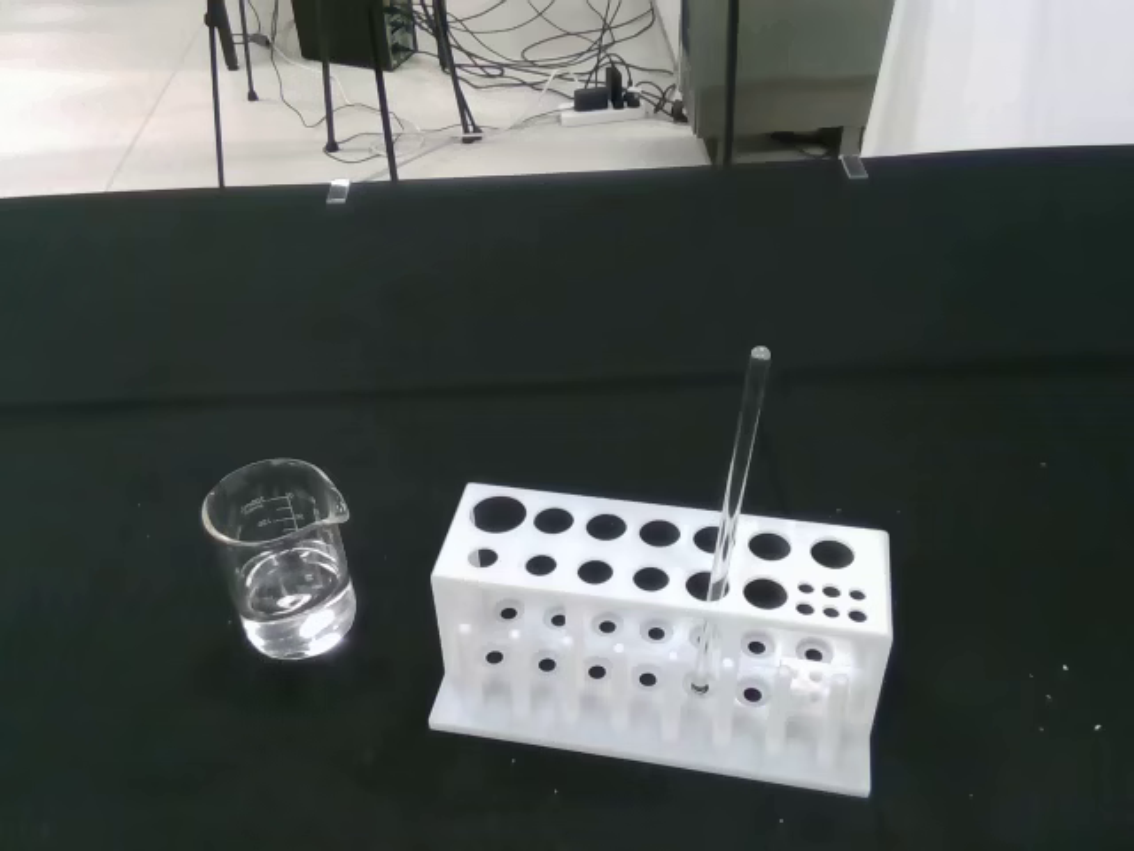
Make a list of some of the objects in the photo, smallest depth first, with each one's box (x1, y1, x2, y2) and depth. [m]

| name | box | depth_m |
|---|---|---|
| white test tube rack | [429, 484, 891, 796] | 0.562 |
| glass beaker | [202, 459, 356, 660] | 0.626 |
| gray metal cabinet | [680, 0, 893, 140] | 2.467 |
| white power strip | [560, 106, 649, 128] | 2.983 |

